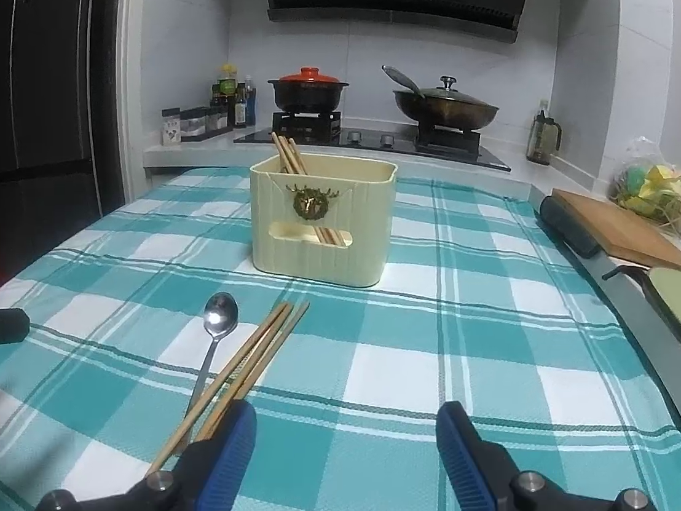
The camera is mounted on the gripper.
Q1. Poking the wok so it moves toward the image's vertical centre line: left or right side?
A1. right

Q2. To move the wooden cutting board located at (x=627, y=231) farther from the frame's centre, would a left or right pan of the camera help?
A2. left

